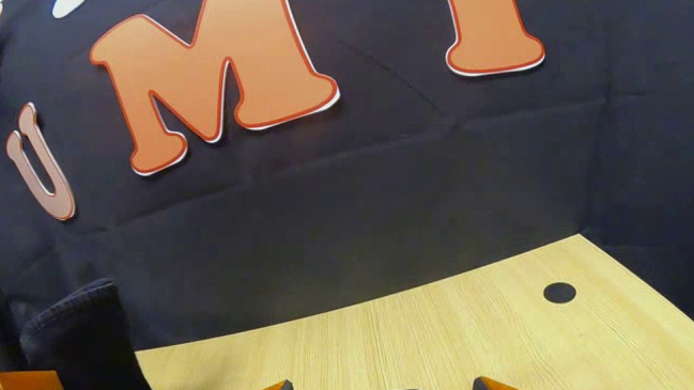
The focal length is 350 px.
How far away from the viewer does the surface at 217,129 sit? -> 18.3 in
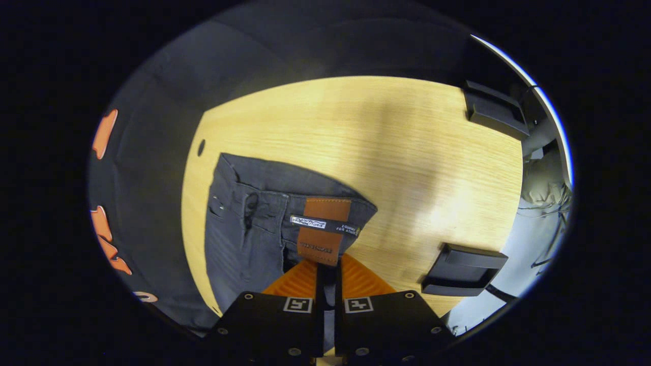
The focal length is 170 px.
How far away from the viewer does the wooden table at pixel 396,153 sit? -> 6.0 in
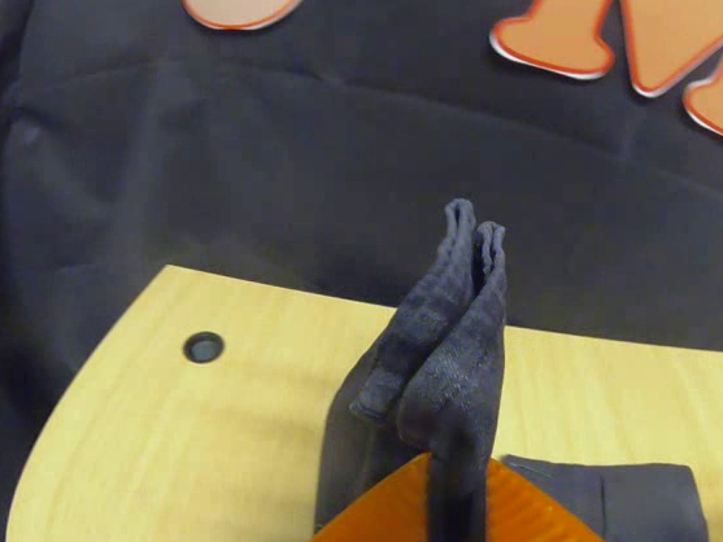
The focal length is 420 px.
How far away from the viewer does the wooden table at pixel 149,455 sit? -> 15.4 in
